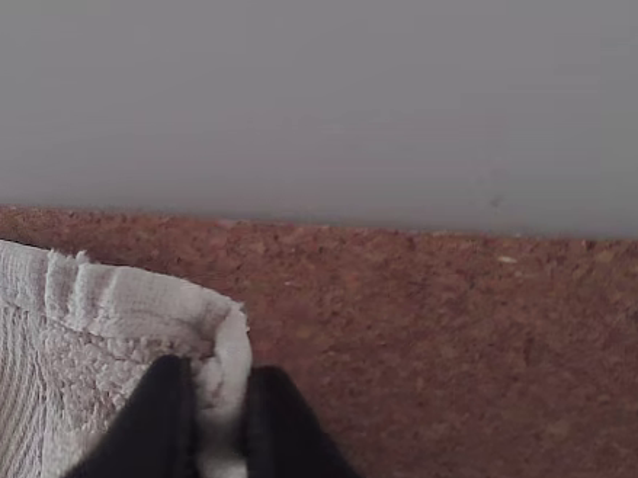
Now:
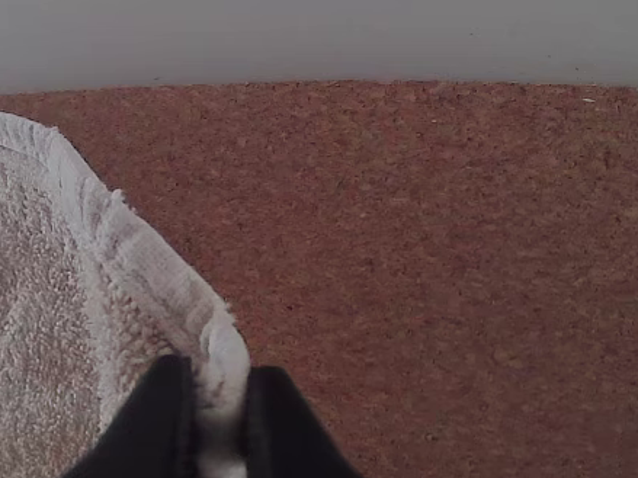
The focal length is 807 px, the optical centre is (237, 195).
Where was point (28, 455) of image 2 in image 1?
out of view
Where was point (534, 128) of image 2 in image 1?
[425, 299]
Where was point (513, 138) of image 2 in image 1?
[396, 313]
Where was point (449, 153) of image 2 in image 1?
[310, 327]
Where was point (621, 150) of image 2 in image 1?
[551, 335]
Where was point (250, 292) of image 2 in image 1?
hidden
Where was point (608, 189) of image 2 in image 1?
[528, 392]
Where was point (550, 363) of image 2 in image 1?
out of view
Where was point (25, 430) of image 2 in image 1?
out of view
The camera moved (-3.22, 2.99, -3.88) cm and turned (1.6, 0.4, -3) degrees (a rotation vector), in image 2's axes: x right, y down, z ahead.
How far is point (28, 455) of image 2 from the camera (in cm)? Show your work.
Match in image 1: out of view, so can't triangulate
Depth ≈ 18.7 cm
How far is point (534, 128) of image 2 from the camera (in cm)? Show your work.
Match in image 1: (425, 299)
Lens distortion: too large to triangulate
Depth ≈ 14.0 cm
